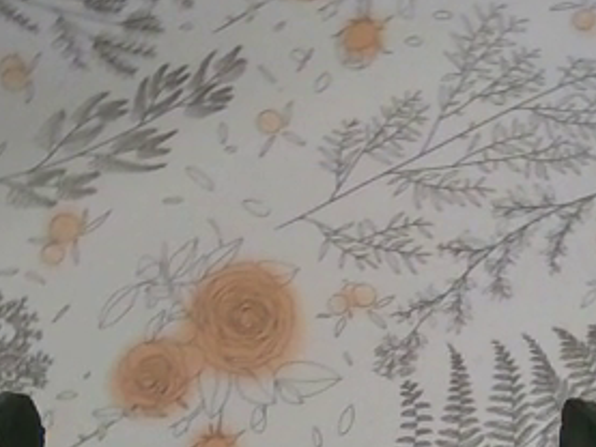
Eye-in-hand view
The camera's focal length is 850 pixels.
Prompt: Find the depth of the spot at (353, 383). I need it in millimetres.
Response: about 332 millimetres

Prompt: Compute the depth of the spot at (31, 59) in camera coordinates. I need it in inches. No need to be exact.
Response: about 13 inches

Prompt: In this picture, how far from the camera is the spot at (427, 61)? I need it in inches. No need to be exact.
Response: about 13 inches

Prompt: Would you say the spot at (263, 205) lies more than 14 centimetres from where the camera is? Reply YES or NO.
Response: YES

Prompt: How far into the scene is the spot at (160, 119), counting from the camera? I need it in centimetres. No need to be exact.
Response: about 33 centimetres

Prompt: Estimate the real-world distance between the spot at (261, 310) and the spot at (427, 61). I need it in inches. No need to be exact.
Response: about 5 inches

